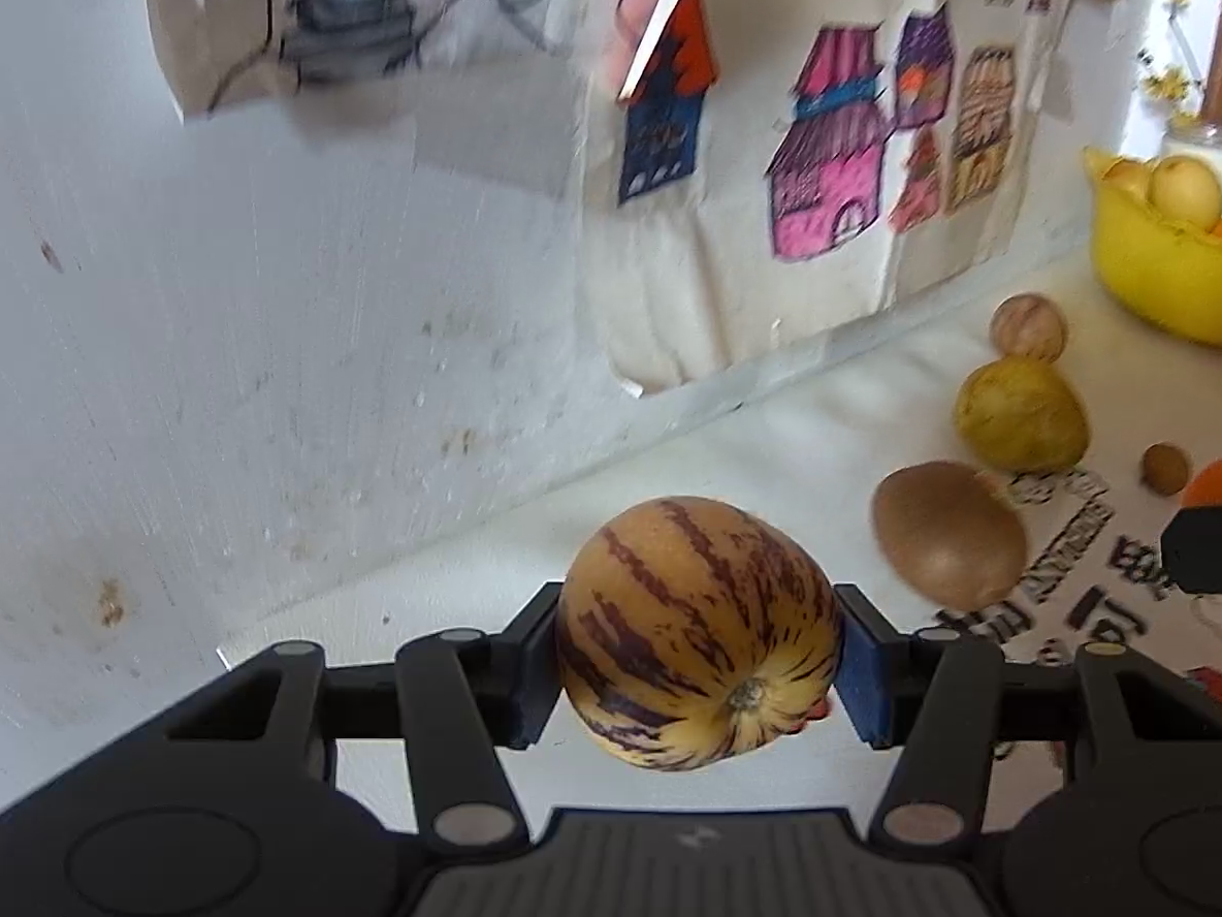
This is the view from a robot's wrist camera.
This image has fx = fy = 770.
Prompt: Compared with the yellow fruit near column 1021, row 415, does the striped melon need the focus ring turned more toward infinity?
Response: no

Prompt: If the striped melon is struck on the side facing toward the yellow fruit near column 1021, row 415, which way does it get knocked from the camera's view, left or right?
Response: left

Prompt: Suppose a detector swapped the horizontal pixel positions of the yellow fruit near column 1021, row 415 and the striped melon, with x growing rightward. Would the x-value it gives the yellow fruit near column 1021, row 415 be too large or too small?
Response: too small

